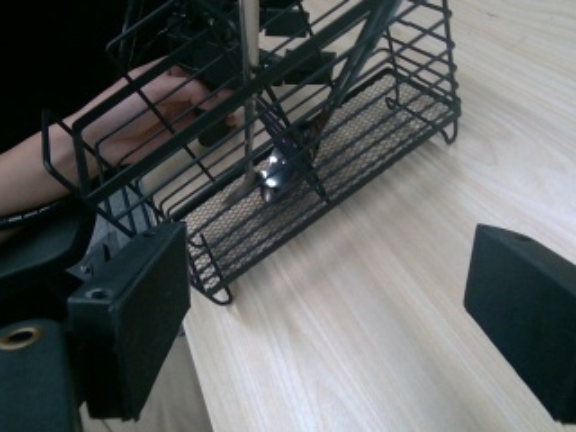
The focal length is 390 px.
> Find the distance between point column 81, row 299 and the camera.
I'd say 6.4 cm.
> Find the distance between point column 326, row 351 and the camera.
I'd say 22.5 cm.
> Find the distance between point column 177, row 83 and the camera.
I'd say 29.7 cm.
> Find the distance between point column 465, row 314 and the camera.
I'd say 20.7 cm.
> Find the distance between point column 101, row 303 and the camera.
I'd say 6.3 cm.
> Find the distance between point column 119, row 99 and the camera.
I'd say 22.5 cm.
